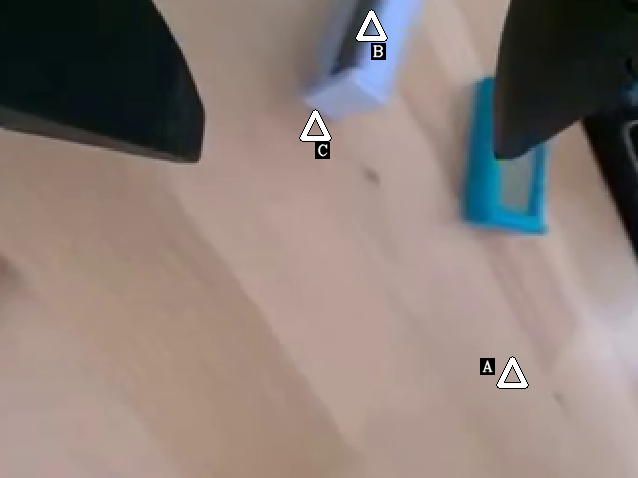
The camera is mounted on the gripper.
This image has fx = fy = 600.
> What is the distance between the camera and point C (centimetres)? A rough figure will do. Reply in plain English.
22 cm, roughly.
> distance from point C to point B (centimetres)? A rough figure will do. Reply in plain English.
My estimate is 4 cm.
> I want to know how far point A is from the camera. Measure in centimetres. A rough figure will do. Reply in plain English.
26 cm, roughly.
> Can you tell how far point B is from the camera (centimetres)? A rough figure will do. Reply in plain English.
That's 19 cm.
